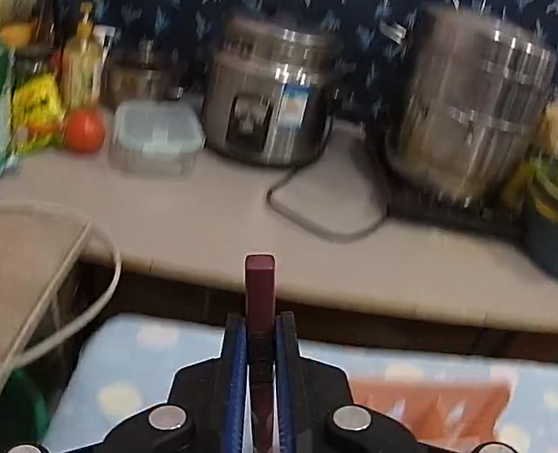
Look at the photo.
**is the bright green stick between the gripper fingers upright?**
the stick is upright, but it's dark red, not bright green.

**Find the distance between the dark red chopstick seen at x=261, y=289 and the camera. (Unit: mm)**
113 millimeters

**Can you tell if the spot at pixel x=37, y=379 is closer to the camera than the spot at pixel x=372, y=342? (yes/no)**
yes

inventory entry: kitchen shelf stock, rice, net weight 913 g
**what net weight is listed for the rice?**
913 g

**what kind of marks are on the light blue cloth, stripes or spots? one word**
spots

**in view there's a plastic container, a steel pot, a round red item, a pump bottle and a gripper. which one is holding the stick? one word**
gripper

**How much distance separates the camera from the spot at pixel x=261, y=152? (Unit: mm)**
826 millimeters

